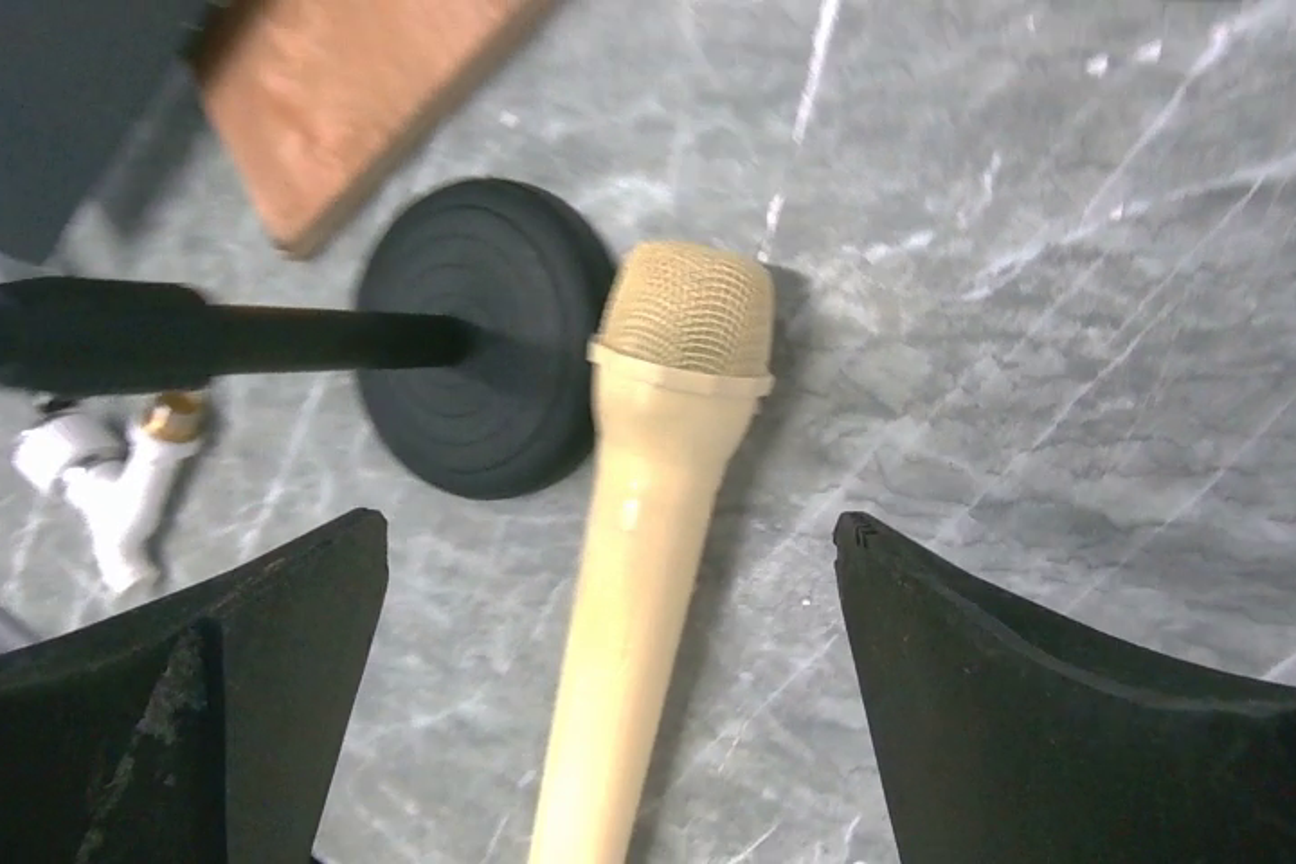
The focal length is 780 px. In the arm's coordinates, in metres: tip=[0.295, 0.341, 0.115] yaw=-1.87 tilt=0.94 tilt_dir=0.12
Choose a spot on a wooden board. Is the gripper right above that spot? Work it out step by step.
Wooden board: pixel (333, 76)
Where the gripper would land: (773, 479)
Error right in the image ≈ -0.158 m
Error up in the image ≈ 0.141 m
Image right, in the arm's axes = (cos(yaw), sin(yaw)) = (cos(-1.87), sin(-1.87)) = (-0.295, -0.956)
Image up, in the arm's axes = (-sin(yaw), cos(yaw)) = (0.956, -0.295)
Move = error right × image right + error up × image up = -0.158 × (-0.295, -0.956) + 0.141 × (0.956, -0.295) = (0.181, 0.109) m
Target = tip + move = (0.295, 0.341) + (0.181, 0.109) = (0.476, 0.450) m
Distance to move = √(0.181² + 0.109²) = 0.211 m
Lined up (within 0.02 m)? 0.211 ≥ 0.02, so no
